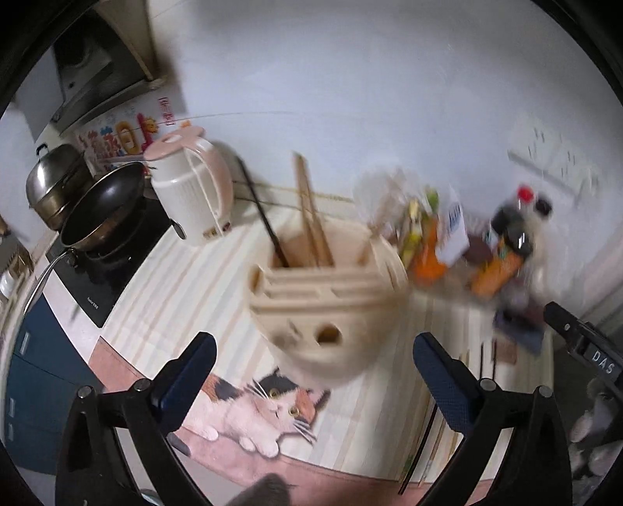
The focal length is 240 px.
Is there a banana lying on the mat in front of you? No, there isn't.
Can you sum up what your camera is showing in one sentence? A kitchen counter seen from above, with a beige utensil holder on a striped mat, a kettle, a pan on a black cooktop and a group of bottles and packets.
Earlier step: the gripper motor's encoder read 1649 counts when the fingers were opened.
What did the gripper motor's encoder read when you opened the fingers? It read 1649 counts.
Could you estimate how far the beige utensil holder at (x=327, y=311) is from the camera? Use inches. 7.1 inches
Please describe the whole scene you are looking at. Your two dark gripper fingers reach over a kitchen counter covered by a striped mat with a cartoon cat on it. A beige holder with chopsticks stands in the middle, with a pink-and-white kettle and a dark pan on a cooktop to the left. Bottles and packets are gathered on the right near a pale wall with sockets.
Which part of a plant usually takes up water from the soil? The roots
